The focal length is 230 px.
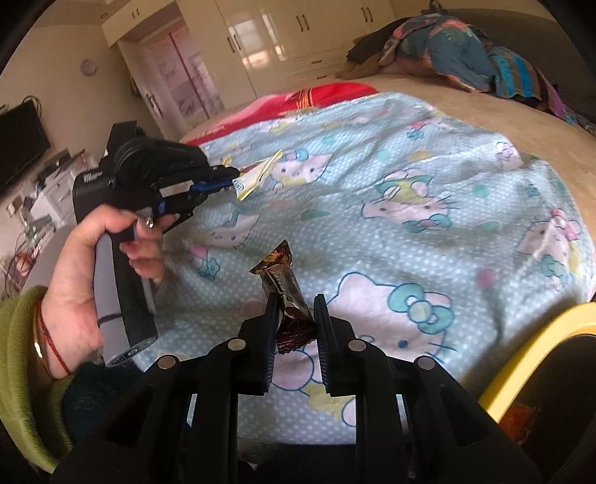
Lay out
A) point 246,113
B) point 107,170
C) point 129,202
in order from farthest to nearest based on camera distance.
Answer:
1. point 246,113
2. point 129,202
3. point 107,170

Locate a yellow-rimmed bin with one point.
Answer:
(529, 350)

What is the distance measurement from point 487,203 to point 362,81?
1211 millimetres

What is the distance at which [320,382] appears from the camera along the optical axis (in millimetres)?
128

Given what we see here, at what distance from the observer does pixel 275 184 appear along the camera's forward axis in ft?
1.08

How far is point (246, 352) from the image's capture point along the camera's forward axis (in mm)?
76

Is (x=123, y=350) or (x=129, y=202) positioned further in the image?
(x=129, y=202)

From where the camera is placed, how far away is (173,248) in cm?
27.0

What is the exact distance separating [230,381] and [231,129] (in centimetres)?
75.4

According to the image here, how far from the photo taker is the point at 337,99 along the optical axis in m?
0.55

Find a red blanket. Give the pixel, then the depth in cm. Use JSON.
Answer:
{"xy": [317, 98], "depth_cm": 57.9}

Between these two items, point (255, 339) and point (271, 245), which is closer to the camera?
point (255, 339)

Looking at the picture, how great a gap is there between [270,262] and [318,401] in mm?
96

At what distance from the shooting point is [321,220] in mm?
210

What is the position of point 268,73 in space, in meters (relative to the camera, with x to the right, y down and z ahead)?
(-0.336, -1.918, 2.083)

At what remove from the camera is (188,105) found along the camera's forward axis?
283.0 cm

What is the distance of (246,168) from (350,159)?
14.9cm

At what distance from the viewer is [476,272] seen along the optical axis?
0.13 meters

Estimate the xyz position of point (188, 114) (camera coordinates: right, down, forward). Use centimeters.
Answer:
(-173.1, -203.7, 294.1)

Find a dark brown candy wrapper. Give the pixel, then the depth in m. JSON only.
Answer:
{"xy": [284, 294], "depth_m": 0.122}
